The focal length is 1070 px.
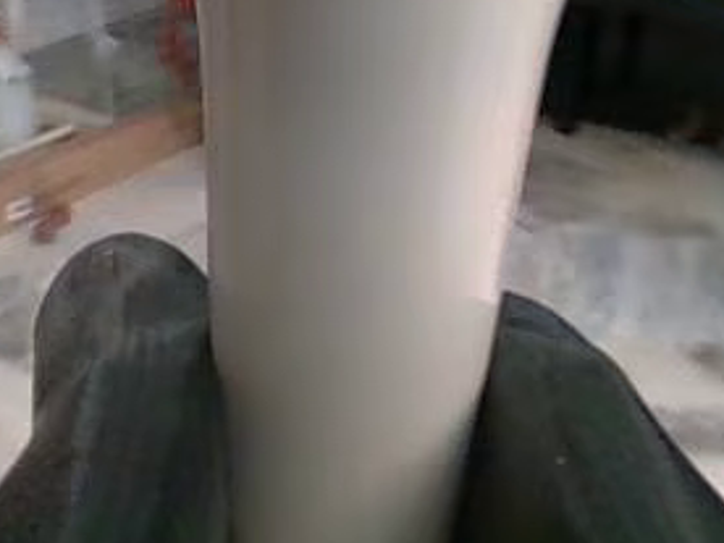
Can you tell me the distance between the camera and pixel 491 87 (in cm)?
6.5

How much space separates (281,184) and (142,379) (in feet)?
0.055

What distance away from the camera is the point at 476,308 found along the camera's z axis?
0.245 ft

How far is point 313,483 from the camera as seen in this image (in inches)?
3.04

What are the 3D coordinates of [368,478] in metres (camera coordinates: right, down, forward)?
(0.000, 0.015, 0.077)

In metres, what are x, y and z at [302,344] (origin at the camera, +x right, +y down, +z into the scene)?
(-0.004, 0.005, 0.071)

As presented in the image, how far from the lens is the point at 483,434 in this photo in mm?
81

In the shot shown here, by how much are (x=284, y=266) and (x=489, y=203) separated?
0.014 meters

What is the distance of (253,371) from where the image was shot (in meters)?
0.074

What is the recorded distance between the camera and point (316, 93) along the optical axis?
0.063 meters

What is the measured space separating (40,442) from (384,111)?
3.1 cm

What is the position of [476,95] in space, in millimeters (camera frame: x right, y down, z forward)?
(7, -11, 65)

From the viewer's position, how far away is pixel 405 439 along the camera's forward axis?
0.076m

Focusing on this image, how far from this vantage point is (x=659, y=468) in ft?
0.239

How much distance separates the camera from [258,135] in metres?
0.066
